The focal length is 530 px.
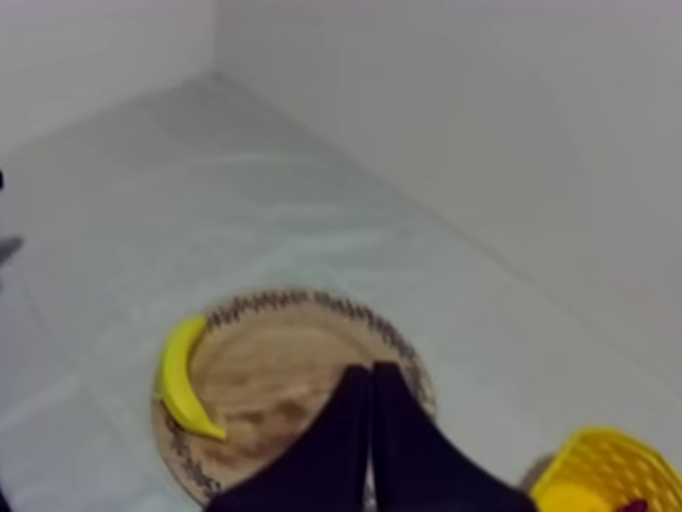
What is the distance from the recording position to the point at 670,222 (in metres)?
0.524

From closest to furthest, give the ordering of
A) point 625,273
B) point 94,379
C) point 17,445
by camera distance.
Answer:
point 17,445 → point 94,379 → point 625,273

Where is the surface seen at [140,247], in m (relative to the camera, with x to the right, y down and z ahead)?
(-0.269, -0.012, 0.674)

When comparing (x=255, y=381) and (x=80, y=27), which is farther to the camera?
(x=80, y=27)

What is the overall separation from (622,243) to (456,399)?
27.9cm

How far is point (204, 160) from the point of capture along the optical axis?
0.809m

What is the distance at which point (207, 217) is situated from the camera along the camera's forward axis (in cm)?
72.5

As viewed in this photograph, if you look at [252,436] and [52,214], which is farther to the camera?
[52,214]

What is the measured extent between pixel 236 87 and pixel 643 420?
886 millimetres

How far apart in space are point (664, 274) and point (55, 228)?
81.4cm

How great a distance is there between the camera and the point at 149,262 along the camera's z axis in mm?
659

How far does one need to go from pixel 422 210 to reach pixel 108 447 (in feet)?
1.769

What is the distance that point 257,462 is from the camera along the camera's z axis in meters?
0.497

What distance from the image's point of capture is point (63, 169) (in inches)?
30.14

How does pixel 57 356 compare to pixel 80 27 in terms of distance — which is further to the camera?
pixel 80 27

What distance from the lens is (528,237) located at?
2.228ft

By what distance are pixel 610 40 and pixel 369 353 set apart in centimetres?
44.7

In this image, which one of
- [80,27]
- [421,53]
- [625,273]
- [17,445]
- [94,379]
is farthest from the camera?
[80,27]

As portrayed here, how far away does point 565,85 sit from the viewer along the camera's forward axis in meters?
0.551

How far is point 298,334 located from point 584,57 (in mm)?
457

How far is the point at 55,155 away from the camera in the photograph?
788 mm

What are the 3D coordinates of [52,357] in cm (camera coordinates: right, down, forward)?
(-34.0, 11.7, 54.6)

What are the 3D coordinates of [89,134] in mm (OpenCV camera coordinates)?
(-444, -211, 834)
